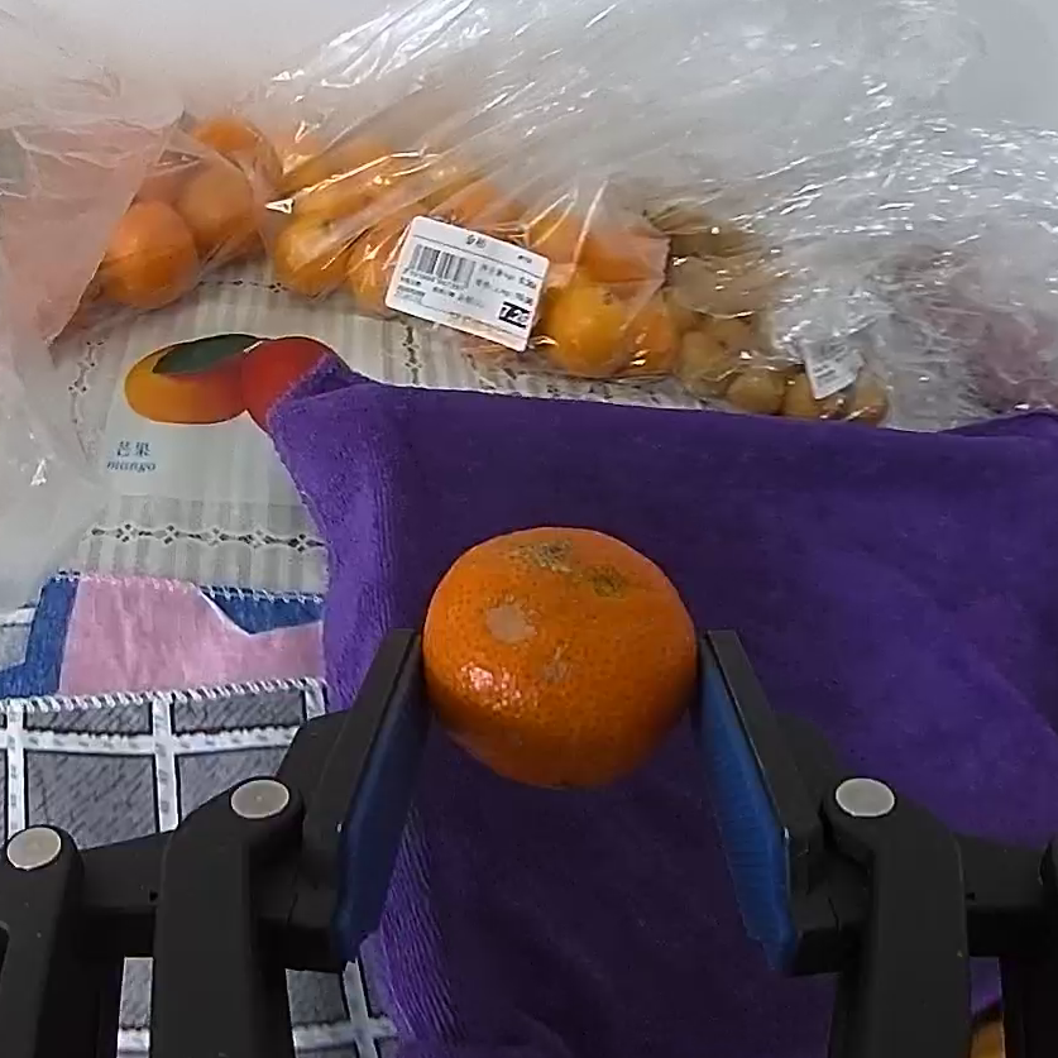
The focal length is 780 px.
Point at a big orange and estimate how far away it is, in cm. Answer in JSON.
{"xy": [561, 656], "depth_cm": 10.3}
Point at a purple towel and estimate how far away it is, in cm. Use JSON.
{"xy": [934, 599], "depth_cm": 28.4}
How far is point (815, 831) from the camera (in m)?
0.072
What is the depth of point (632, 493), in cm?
25.7
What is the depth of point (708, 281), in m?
0.324
